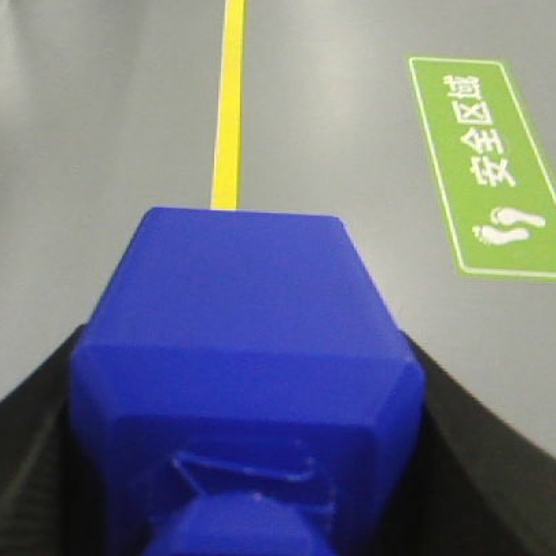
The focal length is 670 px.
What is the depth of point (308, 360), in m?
0.10
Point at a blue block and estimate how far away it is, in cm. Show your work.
Pixel: (246, 365)
Edges: (72, 382), (423, 382)
Size in the image = 423 − 72 = 351 px
True size ≈ 4.9 cm
Depth = focal length × true size ÷ size in the image = 670 × 4.9 ÷ 351 = 9.4 cm
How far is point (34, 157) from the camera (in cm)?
154.8
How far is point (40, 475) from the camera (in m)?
0.08
